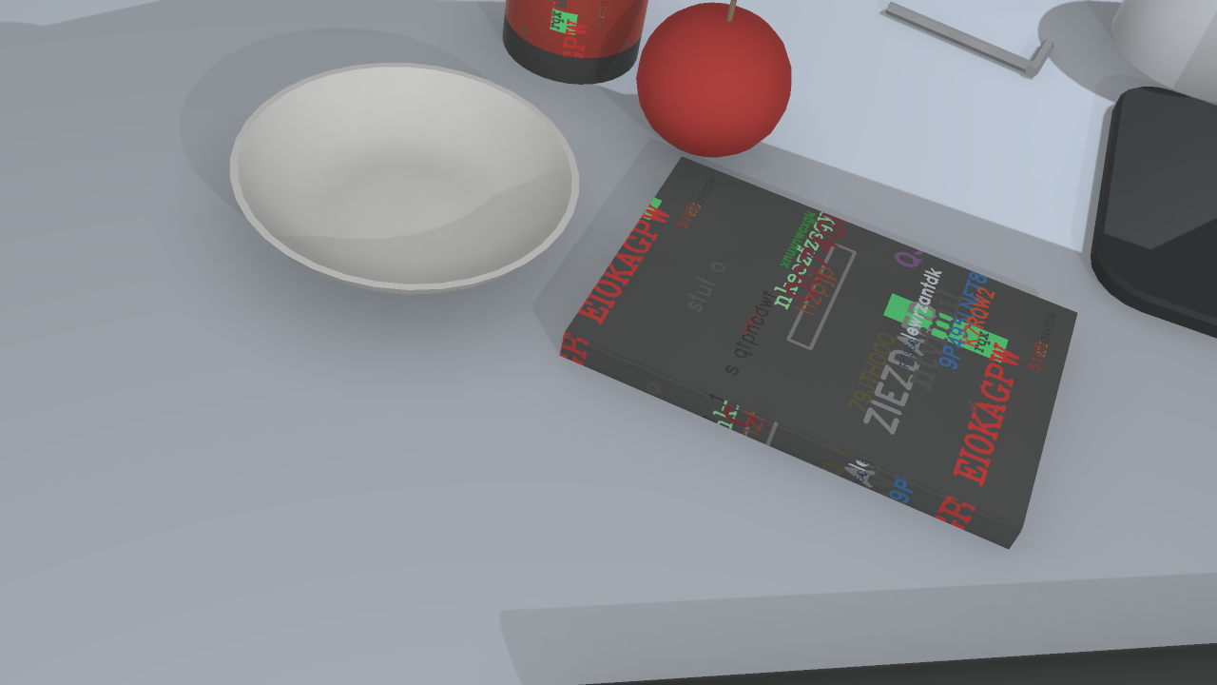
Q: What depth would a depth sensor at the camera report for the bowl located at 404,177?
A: about 54 centimeters
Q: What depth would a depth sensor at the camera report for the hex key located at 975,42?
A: about 68 centimeters
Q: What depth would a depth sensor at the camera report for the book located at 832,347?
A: about 50 centimeters
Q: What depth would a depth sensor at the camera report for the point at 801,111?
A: about 62 centimeters
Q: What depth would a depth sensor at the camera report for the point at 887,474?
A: about 46 centimeters
